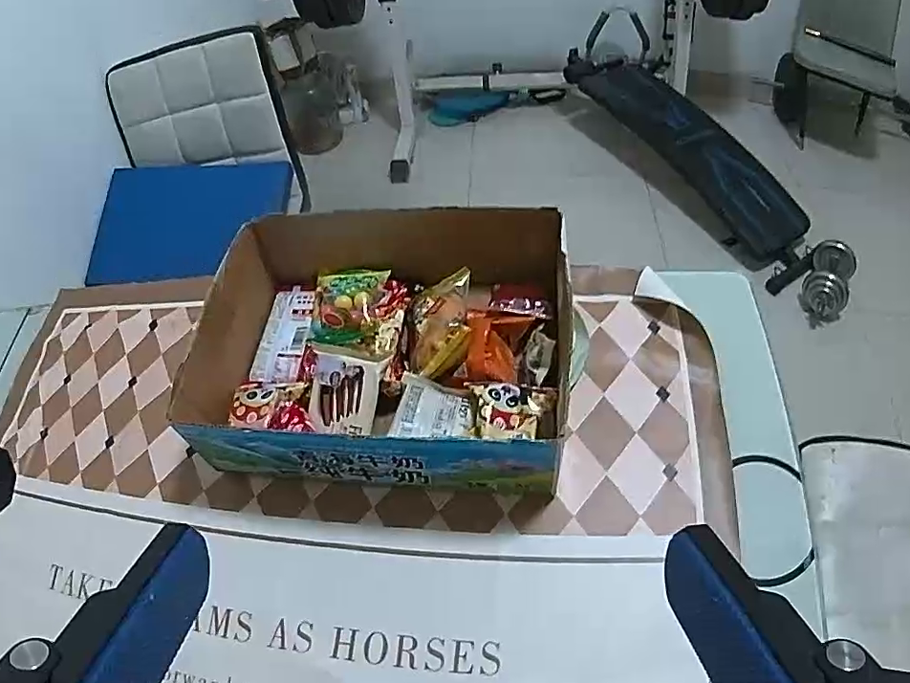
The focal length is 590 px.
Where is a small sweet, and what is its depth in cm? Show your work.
Pixel: (345, 296)
Opposite edges: (315, 301), (372, 309)
Span in pixels = sqrt((372 - 315)**2 + (309 - 301)**2) = 58 px
Real span ~ 5.8 cm
Depth = focal length * real span / span in pixels = 590 * 5.8 / 58 = 59.0 cm
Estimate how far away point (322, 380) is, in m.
0.524
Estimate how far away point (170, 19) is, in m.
1.262
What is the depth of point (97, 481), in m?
0.572
